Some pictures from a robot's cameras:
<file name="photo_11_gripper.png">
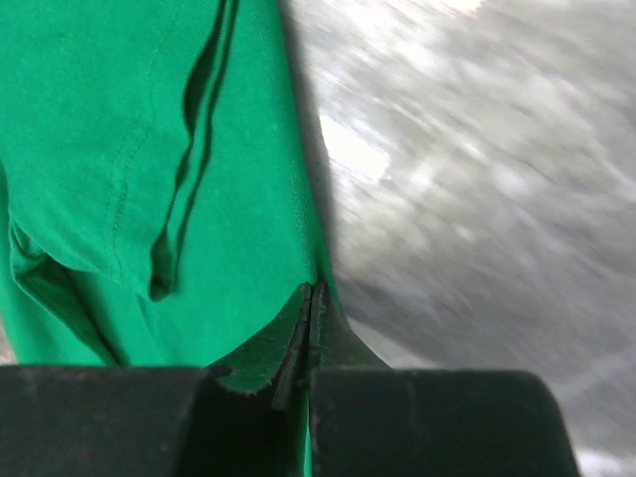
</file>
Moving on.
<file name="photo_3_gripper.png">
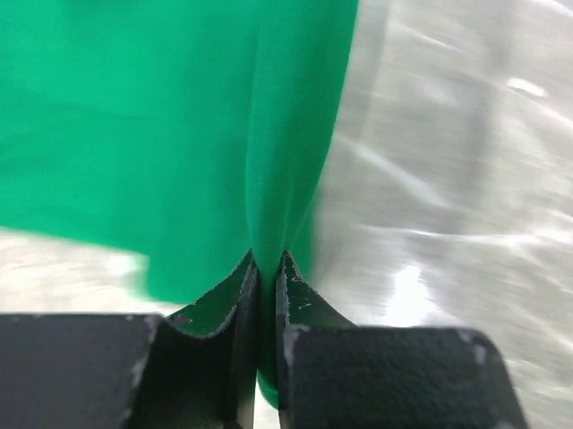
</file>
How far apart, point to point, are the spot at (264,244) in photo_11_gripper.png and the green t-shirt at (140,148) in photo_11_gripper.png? 5.9 cm
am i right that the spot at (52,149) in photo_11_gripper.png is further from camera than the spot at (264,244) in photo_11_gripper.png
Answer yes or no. yes
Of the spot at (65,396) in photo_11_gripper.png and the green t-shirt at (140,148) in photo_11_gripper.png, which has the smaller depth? the spot at (65,396) in photo_11_gripper.png
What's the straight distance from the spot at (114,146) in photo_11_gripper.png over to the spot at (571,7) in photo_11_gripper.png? 15.1 cm
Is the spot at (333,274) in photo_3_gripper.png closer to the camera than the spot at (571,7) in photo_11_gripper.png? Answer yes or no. no
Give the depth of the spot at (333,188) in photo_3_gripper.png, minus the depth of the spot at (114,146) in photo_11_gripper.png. 5.1 cm
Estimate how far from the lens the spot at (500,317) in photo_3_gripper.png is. 20.1 cm
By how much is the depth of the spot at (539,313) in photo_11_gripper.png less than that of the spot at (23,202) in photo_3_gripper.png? 11.9 cm
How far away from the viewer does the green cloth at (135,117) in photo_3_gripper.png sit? 22.6 cm
